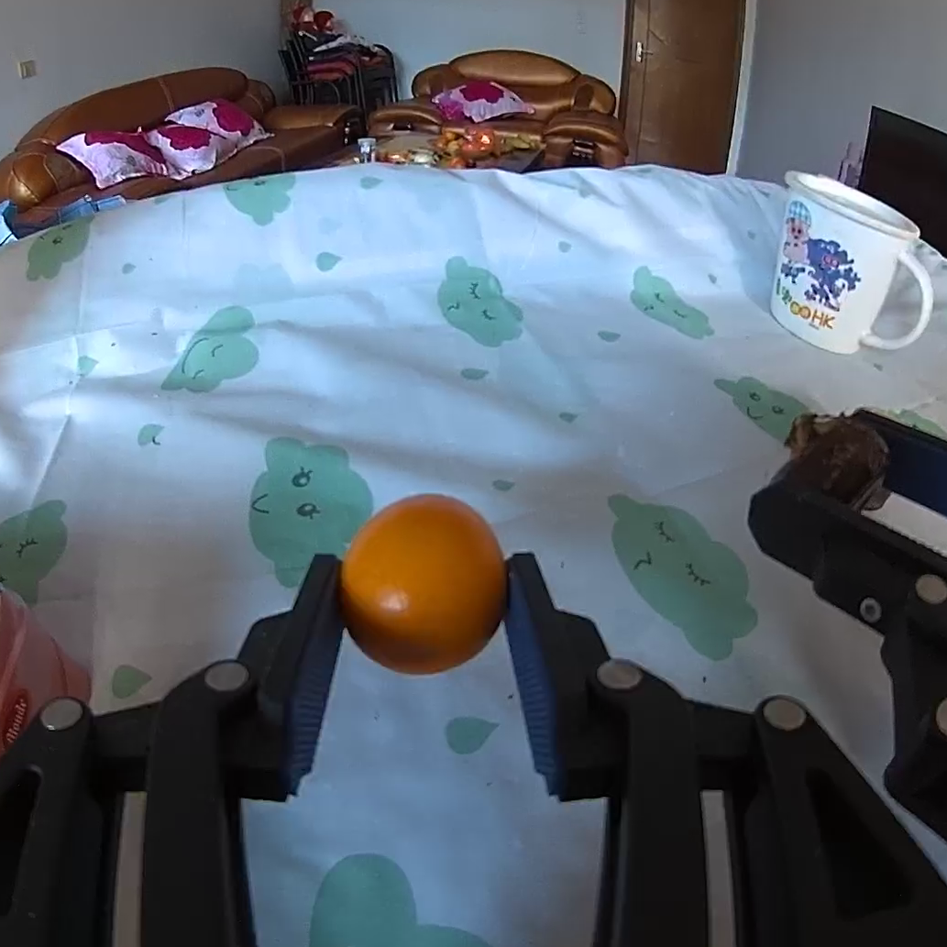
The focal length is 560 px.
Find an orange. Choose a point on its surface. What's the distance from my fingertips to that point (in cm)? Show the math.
Where the fingertips would meet: pixel (422, 574), depth ≈ 13.1 cm
Orange: pixel (426, 564), depth ≈ 10.2 cm
Ahead = object depth - fingertip depth = 10.2 - 13.1 = -2.9 cm
Right of the fingertips ≈ 0.1 cm
Down from the fingertips ≈ -0.9 cm
Total distance = sqrt(ahead^2 + right^2 + down^2) = sqrt((-2.9)^2 + 0.1^2 + (-0.9)^2) = 3.0 cm
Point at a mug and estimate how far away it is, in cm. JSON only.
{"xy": [843, 246], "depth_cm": 24.4}
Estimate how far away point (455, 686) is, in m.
0.142
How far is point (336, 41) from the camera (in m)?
3.206
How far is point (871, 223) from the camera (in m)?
0.224
